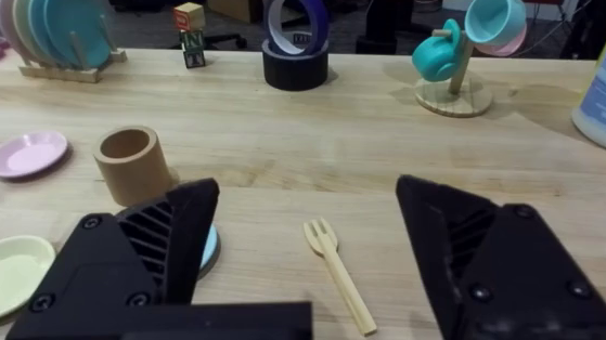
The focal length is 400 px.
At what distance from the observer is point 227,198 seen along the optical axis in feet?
1.298

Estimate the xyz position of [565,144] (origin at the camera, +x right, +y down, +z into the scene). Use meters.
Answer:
(0.300, -0.029, 0.451)

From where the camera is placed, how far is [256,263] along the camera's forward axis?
0.338 meters

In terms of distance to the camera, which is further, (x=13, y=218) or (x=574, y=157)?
(x=574, y=157)

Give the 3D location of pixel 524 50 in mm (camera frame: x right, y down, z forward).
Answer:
(1428, -776, 2530)

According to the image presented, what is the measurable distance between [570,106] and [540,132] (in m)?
0.086

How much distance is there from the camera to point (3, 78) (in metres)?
0.587

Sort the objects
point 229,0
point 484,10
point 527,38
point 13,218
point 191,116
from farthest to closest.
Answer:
point 229,0 > point 527,38 > point 191,116 > point 484,10 > point 13,218

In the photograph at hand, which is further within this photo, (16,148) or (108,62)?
(108,62)

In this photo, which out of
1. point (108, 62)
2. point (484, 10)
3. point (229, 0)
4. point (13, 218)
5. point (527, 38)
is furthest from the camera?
point (229, 0)

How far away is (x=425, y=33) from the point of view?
2681mm

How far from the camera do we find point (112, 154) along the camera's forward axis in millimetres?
381

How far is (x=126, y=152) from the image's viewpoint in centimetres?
39.2

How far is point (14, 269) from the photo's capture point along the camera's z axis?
1.096 feet

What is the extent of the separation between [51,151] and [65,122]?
6.4 cm

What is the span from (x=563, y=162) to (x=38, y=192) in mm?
553

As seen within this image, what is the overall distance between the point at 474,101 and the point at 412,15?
8.765 ft

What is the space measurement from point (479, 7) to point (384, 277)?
312mm

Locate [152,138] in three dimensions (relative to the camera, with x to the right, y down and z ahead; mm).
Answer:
(-143, -31, 376)

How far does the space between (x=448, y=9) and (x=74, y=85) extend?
3.044 metres

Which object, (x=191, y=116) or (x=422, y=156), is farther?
(x=191, y=116)

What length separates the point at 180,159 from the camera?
0.441 m

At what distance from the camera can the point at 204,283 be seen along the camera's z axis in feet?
1.067
